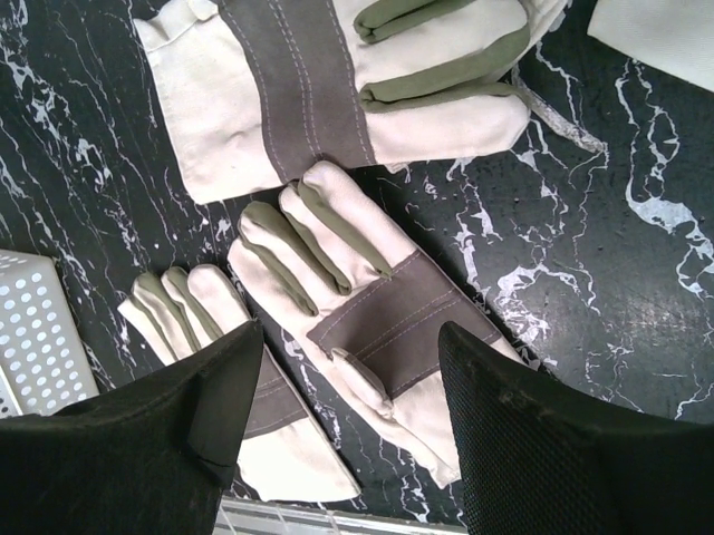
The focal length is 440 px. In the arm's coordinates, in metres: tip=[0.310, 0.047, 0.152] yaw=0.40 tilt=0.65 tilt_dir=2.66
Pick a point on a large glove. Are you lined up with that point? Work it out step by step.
Large glove: at (271, 88)
Where the gripper would land if lowered straight down: (451, 229)
Gap right in the picture ≈ -0.116 m
Gap up in the picture ≈ 0.078 m
Picture right, in the arm's axes = (cos(yaw), sin(yaw)) = (cos(0.40), sin(0.40)) = (0.921, 0.389)
Picture up, in the arm's axes = (-sin(yaw), cos(yaw)) = (-0.389, 0.921)
Move = gap right × picture right + gap up × picture up = -0.116 × (0.921, 0.389) + 0.078 × (-0.389, 0.921) = (-0.137, 0.027) m
Target = tip + move = (0.310, 0.047) + (-0.137, 0.027) = (0.173, 0.074) m
Length of the move = √((-0.137)² + 0.027²) = 0.140 m
Lined up (within 0.02 m)? 0.140 ≥ 0.02, so no
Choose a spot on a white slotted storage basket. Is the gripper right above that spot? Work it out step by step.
White slotted storage basket: at (46, 373)
Where the gripper would land if lowered straight down: (451, 229)
Gap right in the picture ≈ -0.396 m
Gap up in the picture ≈ -0.194 m
Picture right, in the arm's axes = (cos(yaw), sin(yaw)) = (cos(0.40), sin(0.40)) = (0.921, 0.389)
Picture up, in the arm's axes = (-sin(yaw), cos(yaw)) = (-0.389, 0.921)
Move = gap right × picture right + gap up × picture up = -0.396 × (0.921, 0.389) + (-0.194) × (-0.389, 0.921) = (-0.289, -0.333) m
Target = tip + move = (0.310, 0.047) + (-0.289, -0.333) = (0.021, -0.286) m
Length of the move = √((-0.289)² + (-0.333)²) = 0.441 m
Lined up (within 0.02 m)? 0.441 ≥ 0.02, so no
